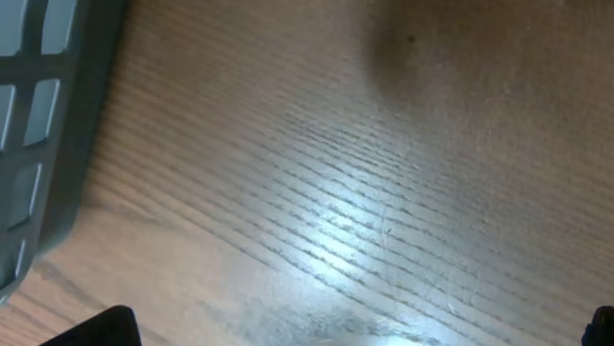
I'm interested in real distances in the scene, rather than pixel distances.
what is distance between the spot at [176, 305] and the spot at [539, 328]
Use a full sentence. The actual distance between the spot at [176, 305] and the spot at [539, 328] is close to 7.2 inches.
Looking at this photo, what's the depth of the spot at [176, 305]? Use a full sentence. Relative to the camera, the spot at [176, 305] sits at a depth of 10.0 inches.
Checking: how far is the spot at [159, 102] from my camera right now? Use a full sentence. Along the camera's viewing axis, the spot at [159, 102] is 9.0 inches out.
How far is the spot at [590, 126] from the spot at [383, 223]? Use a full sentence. The distance of the spot at [590, 126] from the spot at [383, 223] is about 3.8 inches.
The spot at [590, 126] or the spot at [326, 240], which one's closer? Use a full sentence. Looking at the spot at [326, 240] and the spot at [590, 126], what sits nearer the lens is the spot at [590, 126].
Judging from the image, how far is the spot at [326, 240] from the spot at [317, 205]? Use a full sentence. As the crow flies, the spot at [326, 240] to the spot at [317, 205] is 0.7 inches.
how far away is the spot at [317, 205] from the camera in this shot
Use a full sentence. The spot at [317, 205] has a depth from the camera of 8.6 inches.
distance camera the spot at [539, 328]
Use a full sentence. The distance between the lens and the spot at [539, 328] is 8.0 inches.
